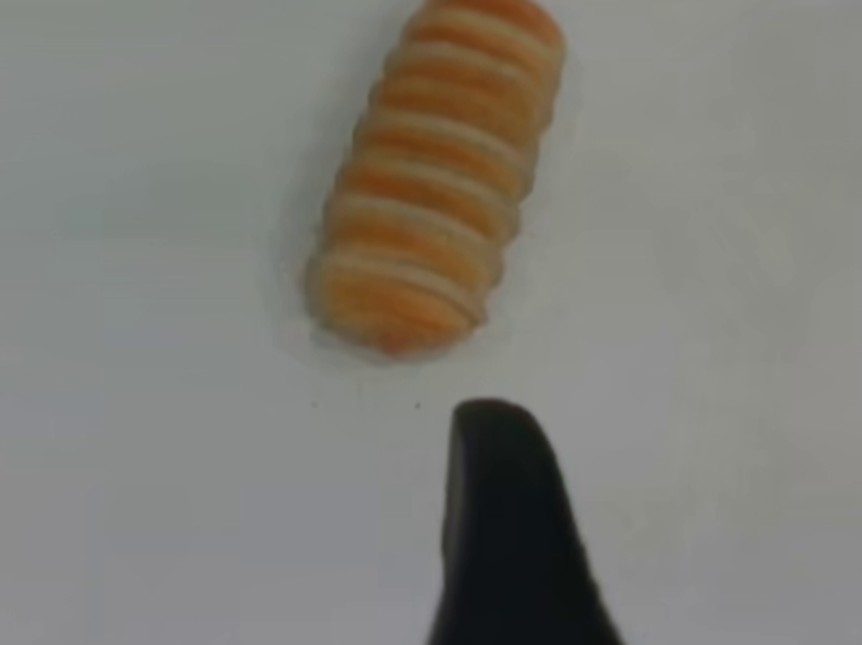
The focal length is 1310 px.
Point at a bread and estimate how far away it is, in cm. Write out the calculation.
Location: (420, 226)
Edges: (356, 137), (521, 198)
Apparent size = sqrt((521 - 356)**2 + (198 - 137)**2) = 176 px
Real size ~ 5.6 cm
Distance = focal length * real size / apparent size = 1310 * 5.6 / 176 = 41.7 cm
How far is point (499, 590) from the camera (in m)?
0.092
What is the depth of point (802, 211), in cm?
45.5
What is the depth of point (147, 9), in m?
0.497
